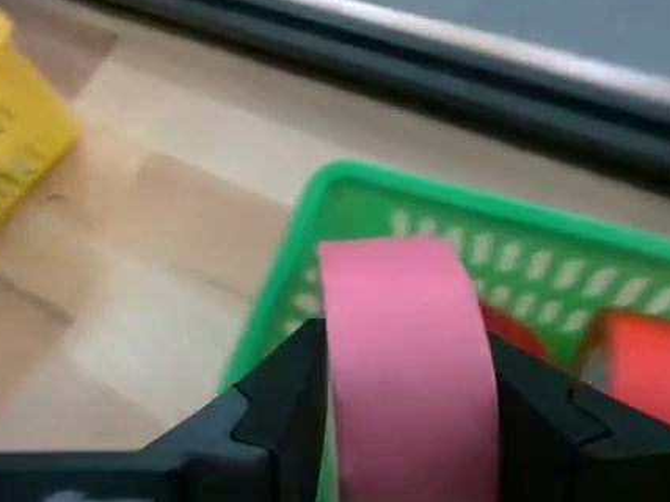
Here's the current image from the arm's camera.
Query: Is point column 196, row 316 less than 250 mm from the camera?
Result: Yes
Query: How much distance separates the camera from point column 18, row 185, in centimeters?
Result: 21.7 cm
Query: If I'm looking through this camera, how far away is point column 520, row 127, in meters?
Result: 0.166 m
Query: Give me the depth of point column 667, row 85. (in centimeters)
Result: 16.1 cm
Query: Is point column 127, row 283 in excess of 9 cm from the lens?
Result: Yes
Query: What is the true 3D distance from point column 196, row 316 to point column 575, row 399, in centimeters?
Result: 14.3 cm
